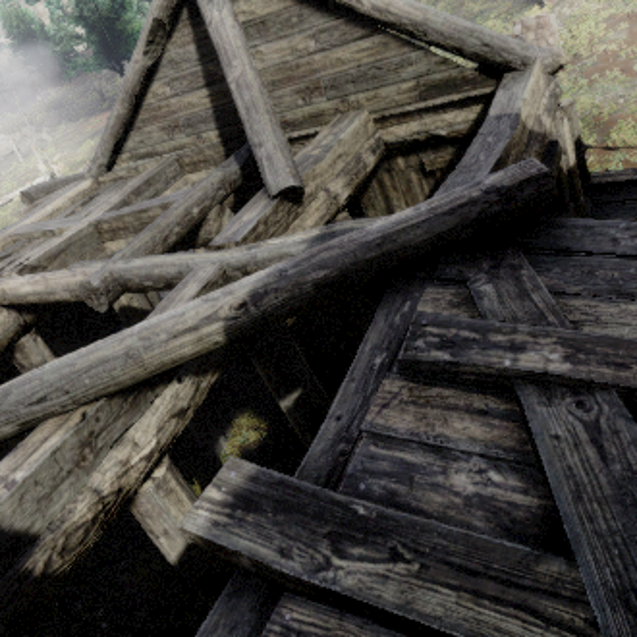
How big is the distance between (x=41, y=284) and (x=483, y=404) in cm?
625

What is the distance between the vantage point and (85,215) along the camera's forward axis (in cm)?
1047

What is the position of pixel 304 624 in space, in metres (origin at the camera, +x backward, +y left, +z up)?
(-2.60, 0.07, -1.29)

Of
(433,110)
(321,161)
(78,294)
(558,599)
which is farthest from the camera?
(433,110)

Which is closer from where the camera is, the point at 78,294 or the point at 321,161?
the point at 78,294

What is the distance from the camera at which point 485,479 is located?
310cm

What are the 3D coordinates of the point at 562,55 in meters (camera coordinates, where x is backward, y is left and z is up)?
(-10.21, -3.92, 4.27)

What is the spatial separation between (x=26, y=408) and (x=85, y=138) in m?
53.0

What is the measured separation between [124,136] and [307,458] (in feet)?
32.7

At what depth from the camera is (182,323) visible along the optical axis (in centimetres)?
469

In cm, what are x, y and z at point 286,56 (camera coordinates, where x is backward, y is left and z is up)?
(-959, 52, 408)

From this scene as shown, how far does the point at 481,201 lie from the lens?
4637 millimetres

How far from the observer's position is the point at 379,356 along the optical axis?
409 cm

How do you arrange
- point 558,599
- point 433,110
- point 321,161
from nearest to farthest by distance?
point 558,599, point 321,161, point 433,110

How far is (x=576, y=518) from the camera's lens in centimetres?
275

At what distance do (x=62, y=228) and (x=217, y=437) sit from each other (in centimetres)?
492

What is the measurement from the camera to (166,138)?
37.6 feet

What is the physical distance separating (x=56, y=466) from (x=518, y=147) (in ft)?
18.9

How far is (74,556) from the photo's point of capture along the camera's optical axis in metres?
4.51

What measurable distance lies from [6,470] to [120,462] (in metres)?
0.85

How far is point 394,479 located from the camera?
3.18 metres

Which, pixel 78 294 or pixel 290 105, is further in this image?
pixel 290 105
